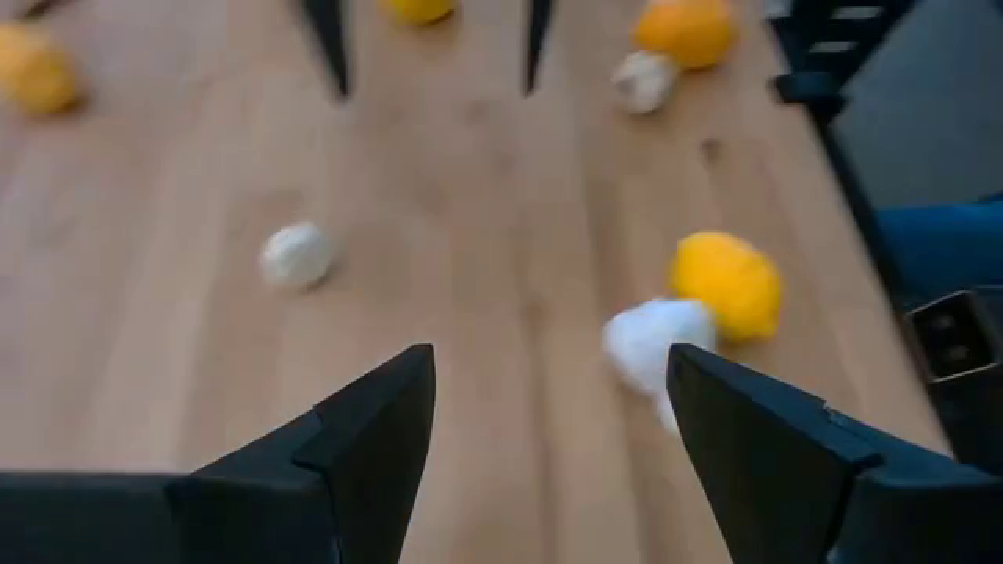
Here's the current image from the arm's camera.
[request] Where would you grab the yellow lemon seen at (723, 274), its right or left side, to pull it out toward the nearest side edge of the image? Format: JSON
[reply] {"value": "right"}
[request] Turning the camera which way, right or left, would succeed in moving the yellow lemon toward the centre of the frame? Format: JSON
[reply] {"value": "right"}
